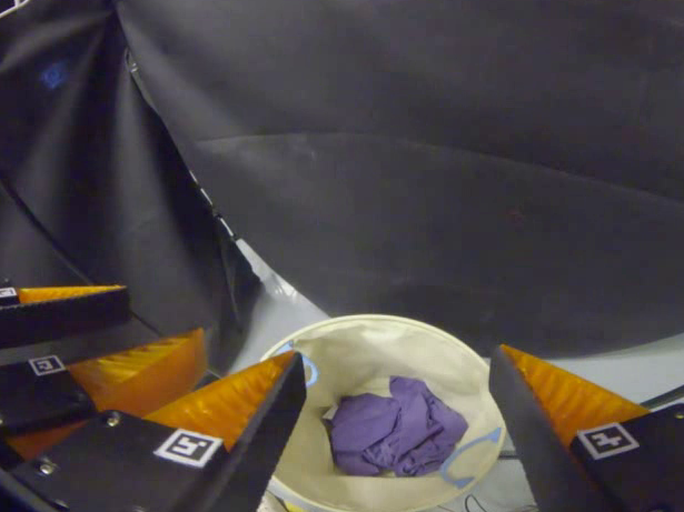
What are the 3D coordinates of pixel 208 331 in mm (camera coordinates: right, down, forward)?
(-370, 241, 915)

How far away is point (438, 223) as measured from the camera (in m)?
0.555

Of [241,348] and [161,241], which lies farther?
[241,348]

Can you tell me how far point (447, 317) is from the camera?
0.788 meters

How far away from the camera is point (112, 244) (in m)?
0.624

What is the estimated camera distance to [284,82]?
43.7cm

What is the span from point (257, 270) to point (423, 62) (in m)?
0.911

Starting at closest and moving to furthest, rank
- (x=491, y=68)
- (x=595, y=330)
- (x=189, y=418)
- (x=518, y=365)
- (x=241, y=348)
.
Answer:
(x=189, y=418) → (x=518, y=365) → (x=491, y=68) → (x=595, y=330) → (x=241, y=348)

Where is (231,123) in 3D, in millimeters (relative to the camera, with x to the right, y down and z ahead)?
(-191, -242, 537)

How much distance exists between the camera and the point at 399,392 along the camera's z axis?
2.369 feet

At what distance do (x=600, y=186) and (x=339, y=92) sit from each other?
0.382 m

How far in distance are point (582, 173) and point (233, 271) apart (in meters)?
0.876

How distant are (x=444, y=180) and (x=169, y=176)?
0.553 meters

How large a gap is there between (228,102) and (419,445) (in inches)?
31.88

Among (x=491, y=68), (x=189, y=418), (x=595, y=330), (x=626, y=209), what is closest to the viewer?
(x=189, y=418)

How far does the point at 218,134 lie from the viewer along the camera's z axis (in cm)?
57.2

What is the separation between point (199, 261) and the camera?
825 millimetres

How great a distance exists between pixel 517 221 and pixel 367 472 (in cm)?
64.7

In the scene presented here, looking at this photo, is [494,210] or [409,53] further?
[494,210]

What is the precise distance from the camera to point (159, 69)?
483 millimetres

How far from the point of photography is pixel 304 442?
23.89 inches

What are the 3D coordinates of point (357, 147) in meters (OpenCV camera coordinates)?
(0.020, -0.178, 0.493)
